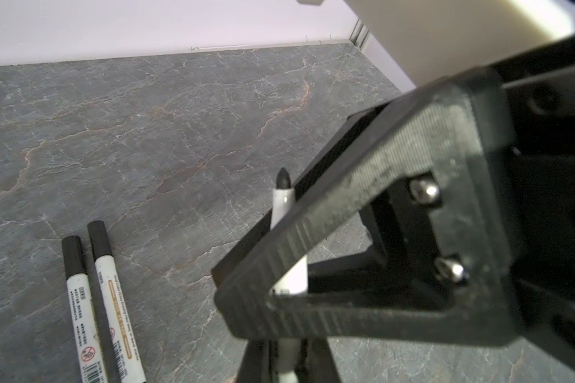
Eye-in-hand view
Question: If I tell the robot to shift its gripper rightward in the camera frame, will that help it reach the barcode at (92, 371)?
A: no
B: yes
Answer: A

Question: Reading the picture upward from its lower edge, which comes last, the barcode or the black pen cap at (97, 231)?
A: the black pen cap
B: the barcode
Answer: A

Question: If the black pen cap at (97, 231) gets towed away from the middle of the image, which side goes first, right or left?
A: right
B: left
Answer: B

